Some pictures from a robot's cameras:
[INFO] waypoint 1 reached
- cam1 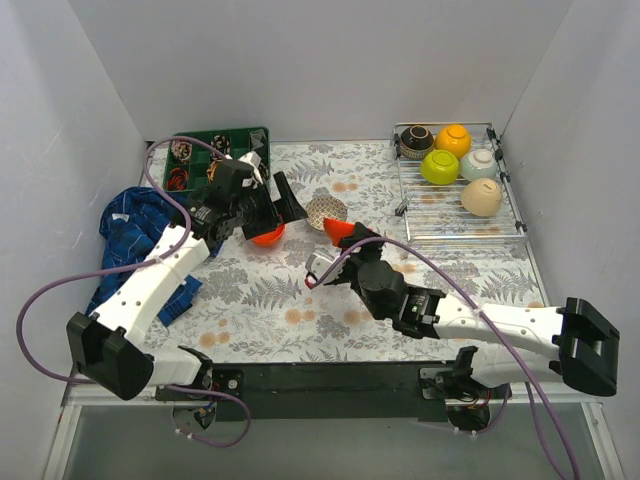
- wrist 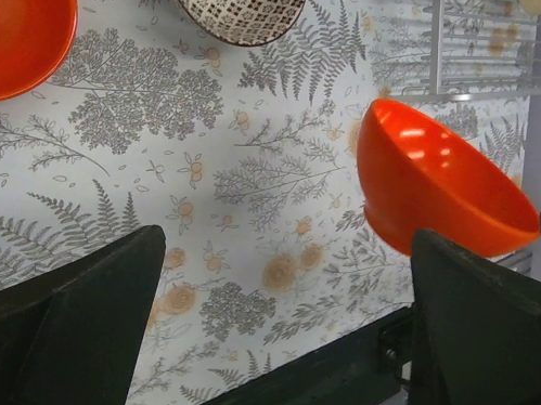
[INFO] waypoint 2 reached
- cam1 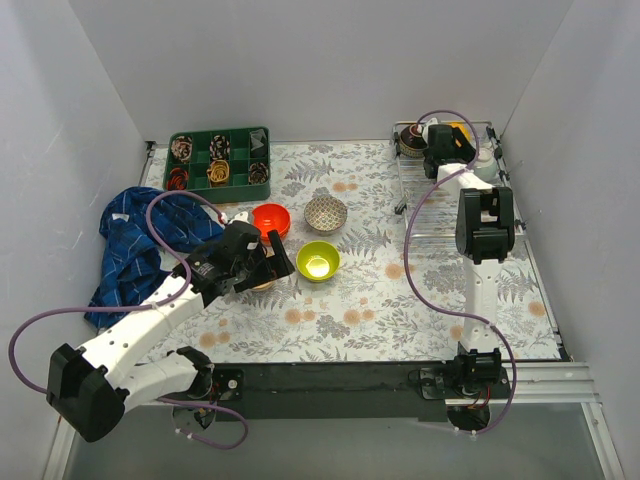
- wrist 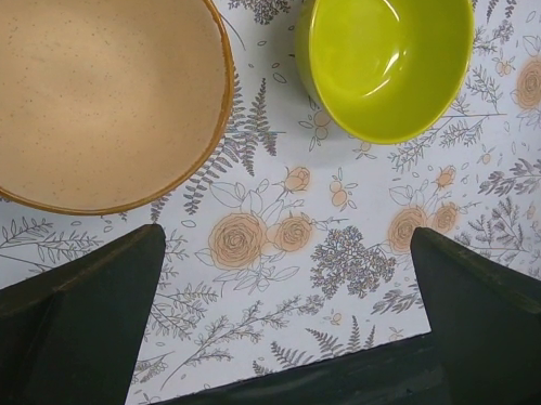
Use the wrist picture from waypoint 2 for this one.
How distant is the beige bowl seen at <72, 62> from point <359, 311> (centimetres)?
27.3 centimetres or so.

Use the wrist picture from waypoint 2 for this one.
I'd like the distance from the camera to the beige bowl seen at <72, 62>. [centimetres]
Maybe 20.3 centimetres.

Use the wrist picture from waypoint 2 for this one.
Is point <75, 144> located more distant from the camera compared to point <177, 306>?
nope

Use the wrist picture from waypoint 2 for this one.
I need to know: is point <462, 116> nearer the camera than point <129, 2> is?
nope

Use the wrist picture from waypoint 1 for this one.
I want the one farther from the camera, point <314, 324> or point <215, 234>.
Point <314, 324> is more distant.

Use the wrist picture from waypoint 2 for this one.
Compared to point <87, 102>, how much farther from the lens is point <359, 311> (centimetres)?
by 14.0 centimetres

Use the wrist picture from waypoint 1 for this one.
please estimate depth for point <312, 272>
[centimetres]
I'd say 46.5 centimetres.

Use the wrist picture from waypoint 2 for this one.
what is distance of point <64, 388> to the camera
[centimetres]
I'd say 8.9 centimetres.

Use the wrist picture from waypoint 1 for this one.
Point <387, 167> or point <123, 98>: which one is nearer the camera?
It's point <387, 167>.

